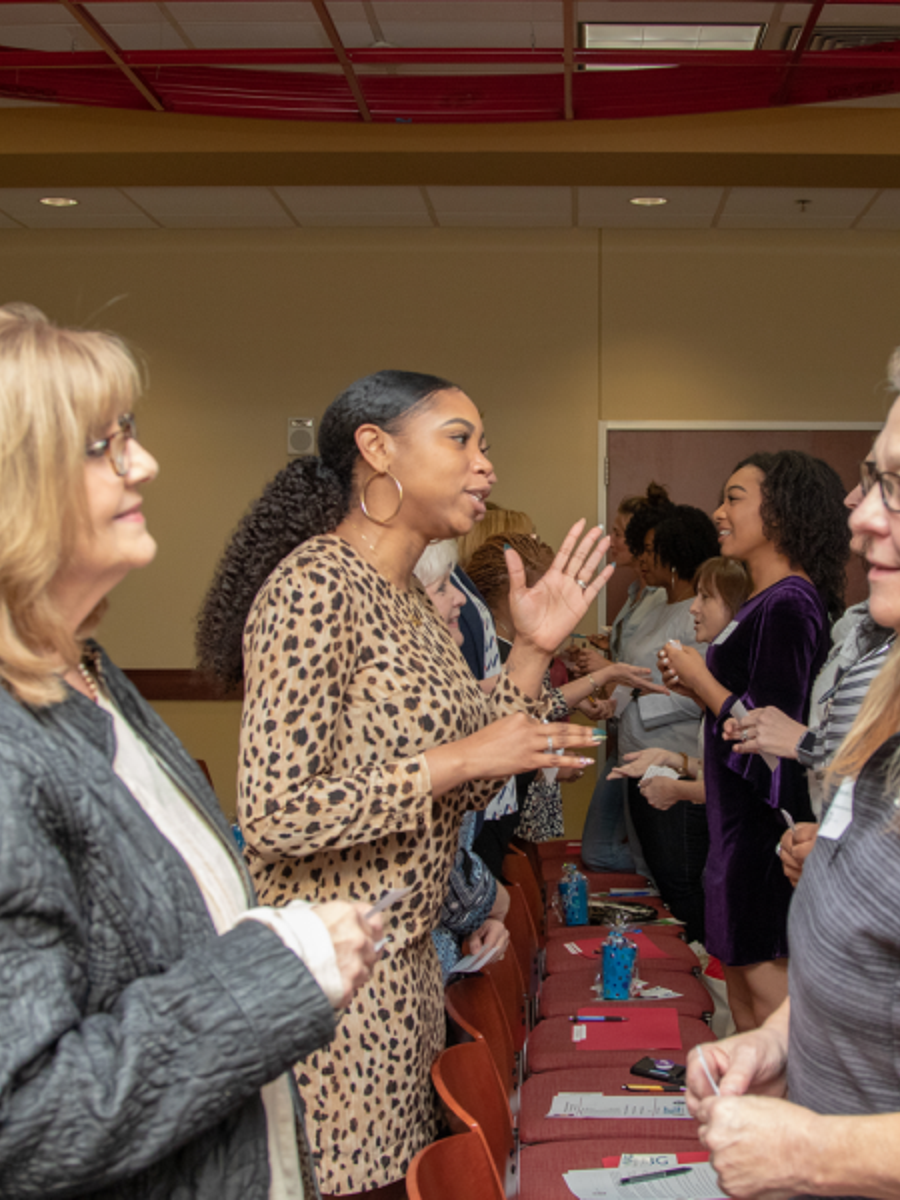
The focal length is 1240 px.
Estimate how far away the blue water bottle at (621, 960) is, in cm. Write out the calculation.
Endpoints: (619, 920), (618, 1000)
Actual size ≈ 20.4 cm
Apparent size = √((619 − 618)² + (1000 − 920)²) = 80 px
Depth = focal length × actual size ÷ apparent size = 1240 × 20.4 ÷ 80 = 316.2 cm
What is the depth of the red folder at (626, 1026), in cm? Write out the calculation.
Endpoints: (571, 1028), (678, 1029)
Actual size ≈ 25.5 cm
Apparent size = √((678 − 571)² + (1029 − 1028)²) = 107 px
Depth = focal length × actual size ÷ apparent size = 1240 × 25.5 ÷ 107 = 295.5 cm
